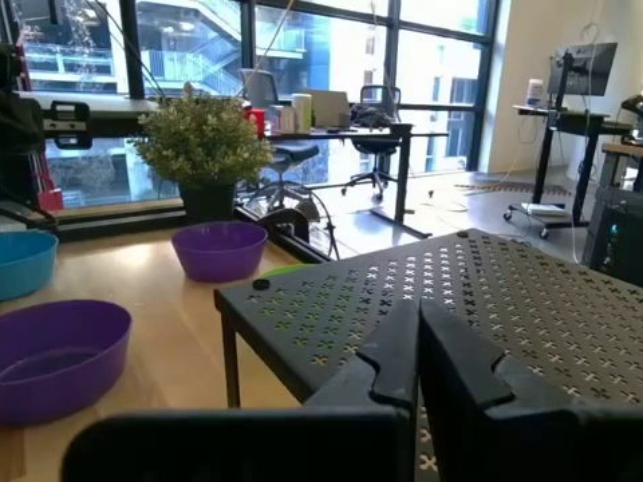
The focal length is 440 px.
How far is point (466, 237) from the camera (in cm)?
33.9
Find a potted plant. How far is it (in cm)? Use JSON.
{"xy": [204, 147], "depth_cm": 60.9}
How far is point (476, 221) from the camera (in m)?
3.691
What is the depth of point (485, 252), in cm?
31.5
